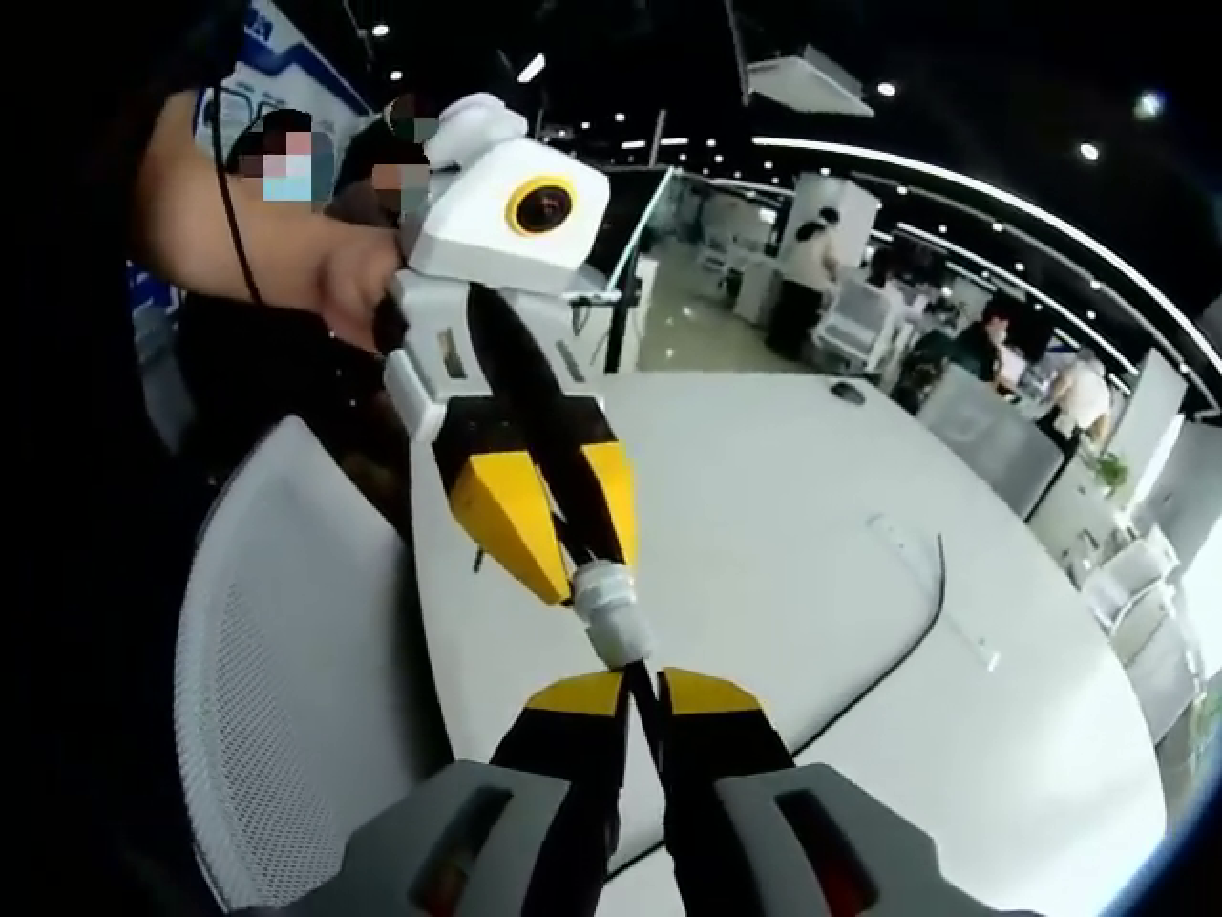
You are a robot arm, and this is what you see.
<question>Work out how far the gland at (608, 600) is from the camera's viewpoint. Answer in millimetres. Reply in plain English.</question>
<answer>The gland at (608, 600) sits 115 millimetres from the camera.</answer>
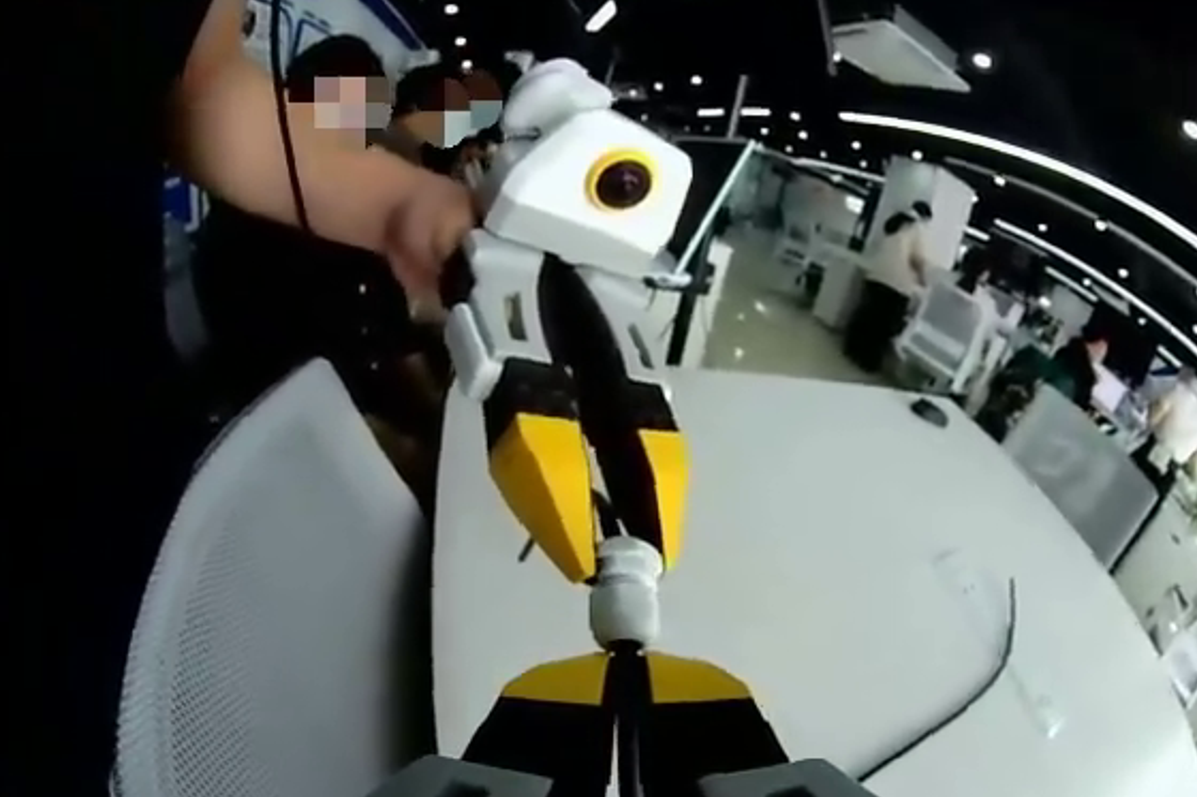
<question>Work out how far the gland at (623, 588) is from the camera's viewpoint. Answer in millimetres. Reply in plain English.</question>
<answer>The gland at (623, 588) sits 118 millimetres from the camera.</answer>
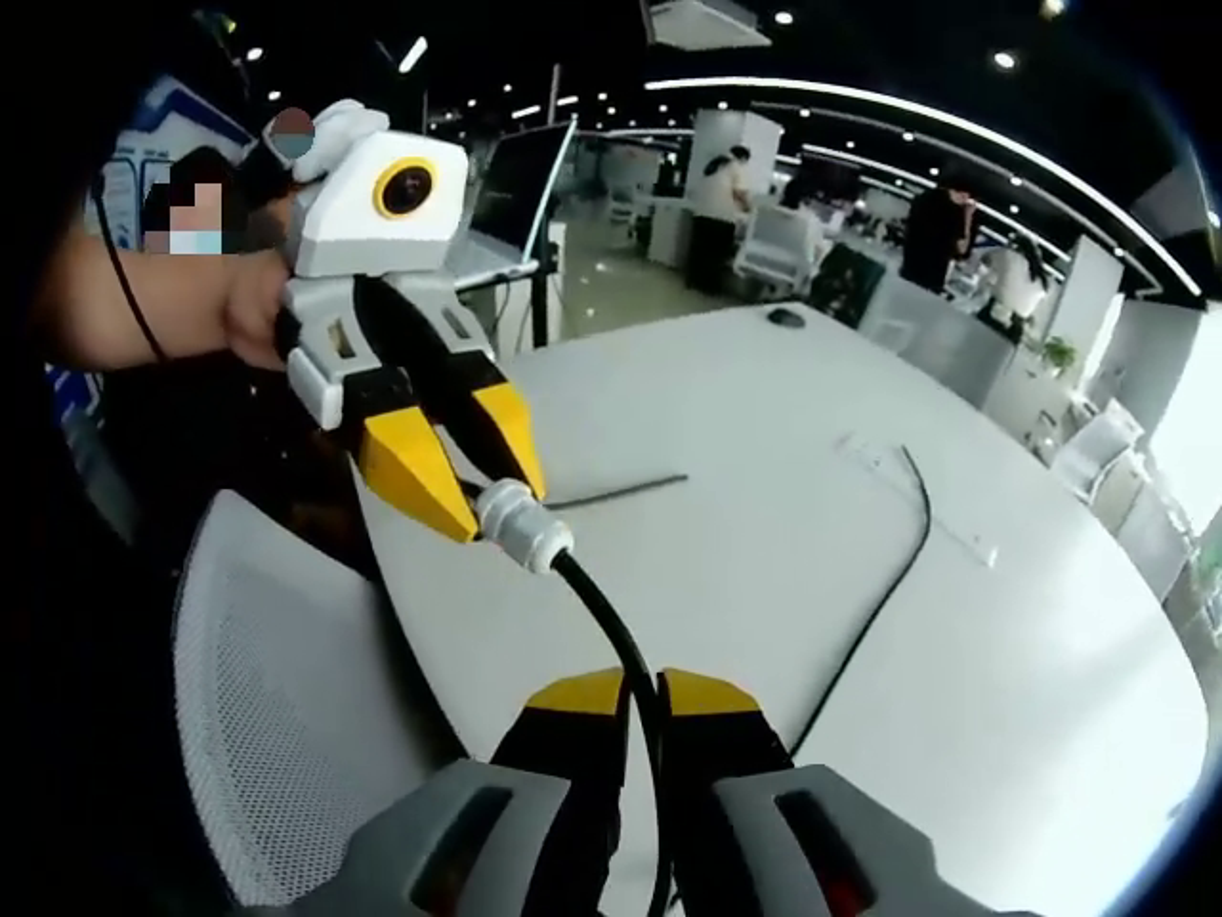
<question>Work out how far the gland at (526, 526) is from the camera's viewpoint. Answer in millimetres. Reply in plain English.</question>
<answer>The gland at (526, 526) sits 121 millimetres from the camera.</answer>
